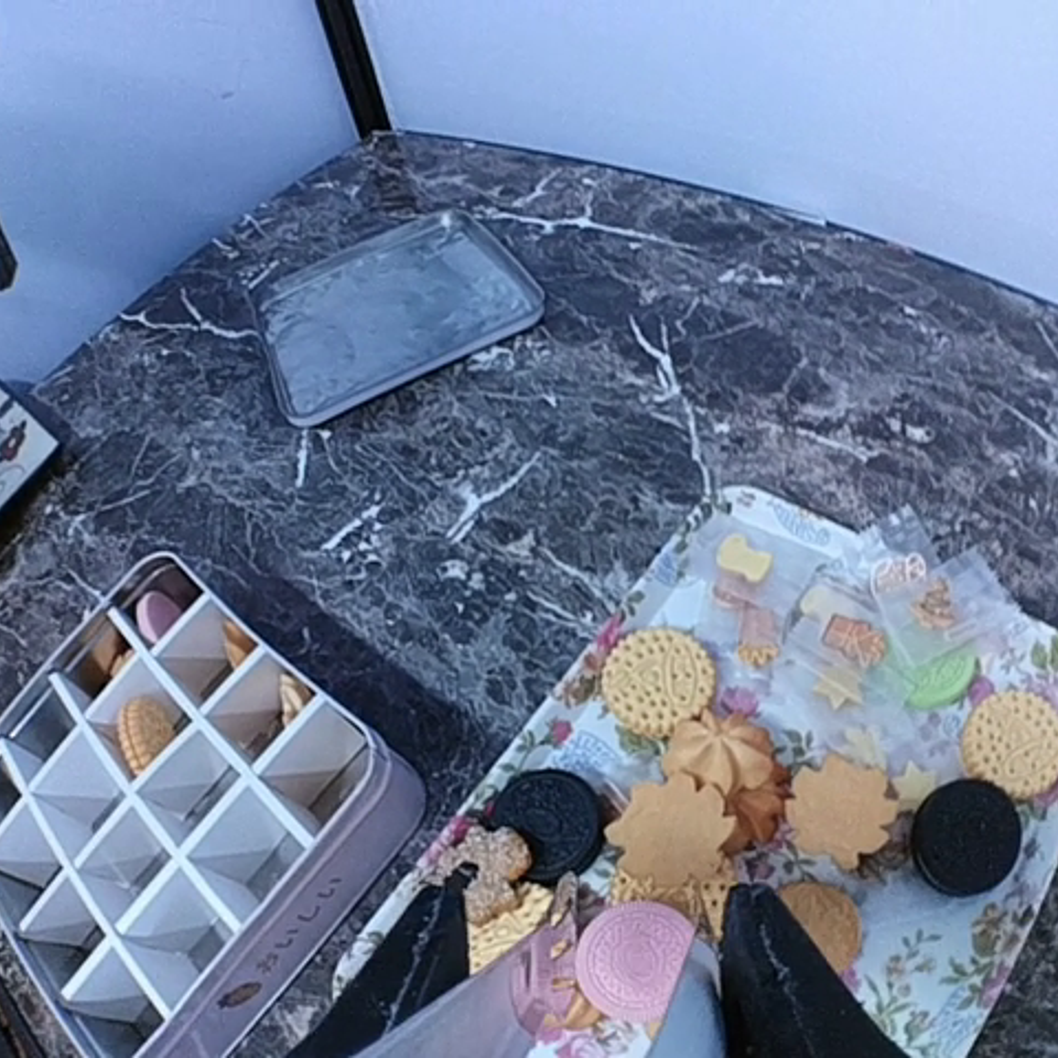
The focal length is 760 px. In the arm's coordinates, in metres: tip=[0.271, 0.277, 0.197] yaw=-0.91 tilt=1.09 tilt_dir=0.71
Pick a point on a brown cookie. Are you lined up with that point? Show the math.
Brown cookie: pixel (662, 677)
Spot straight below the gripper: (648, 974)
Offset right in the image ~ 0.008 m
Offset up in the image ~ 0.120 m
Image right, in the arm's axes = (cos(yaw), sin(yaw)) = (cos(-0.91), sin(-0.91)) = (0.614, -0.790)
Image up, in the arm's axes = (-sin(yaw), cos(yaw)) = (0.790, 0.614)
Move = offset right * image right + offset up * image up = 0.008 * (0.614, -0.790) + 0.120 * (0.790, 0.614) = (0.100, 0.067) m
Target = tip + move = (0.271, 0.277) + (0.100, 0.067) = (0.371, 0.344) m
Length of the move = sqrt(0.100**2 + 0.067**2) = 0.120 m
Lined up (within 0.02 m)? 0.120 >= 0.02, so no
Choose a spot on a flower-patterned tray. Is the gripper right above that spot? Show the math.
Flower-patterned tray: pixel (935, 959)
Spot straight below the gripper: (648, 974)
Offset right in the image ~ 0.107 m
Offset up in the image ~ -0.004 m
Image right, in the arm's axes = (cos(yaw), sin(yaw)) = (cos(-0.91), sin(-0.91)) = (0.614, -0.790)
Image up, in the arm's axes = (-sin(yaw), cos(yaw)) = (0.790, 0.614)
Move = offset right * image right + offset up * image up = 0.107 * (0.614, -0.790) + (-0.004) * (0.790, 0.614) = (0.063, -0.087) m
Target = tip + move = (0.271, 0.277) + (0.063, -0.087) = (0.334, 0.190) m
Length of the move = sqrt(0.063**2 + (-0.087)**2) = 0.107 m
Lined up (within 0.02 m)? 0.107 >= 0.02, so no
